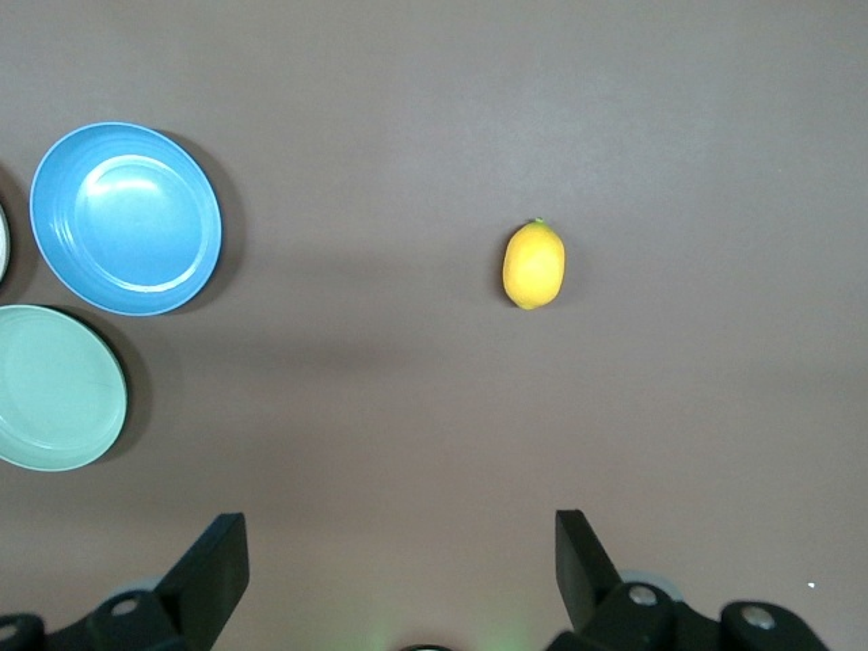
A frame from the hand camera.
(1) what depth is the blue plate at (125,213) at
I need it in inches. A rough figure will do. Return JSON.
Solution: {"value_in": 22}
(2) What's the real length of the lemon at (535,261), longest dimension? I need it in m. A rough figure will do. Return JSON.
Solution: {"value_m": 0.09}
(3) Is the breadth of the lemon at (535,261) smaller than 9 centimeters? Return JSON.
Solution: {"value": true}
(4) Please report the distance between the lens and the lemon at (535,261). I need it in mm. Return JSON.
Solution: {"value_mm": 515}
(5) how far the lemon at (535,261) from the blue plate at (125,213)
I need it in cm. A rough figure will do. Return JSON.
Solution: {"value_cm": 44}
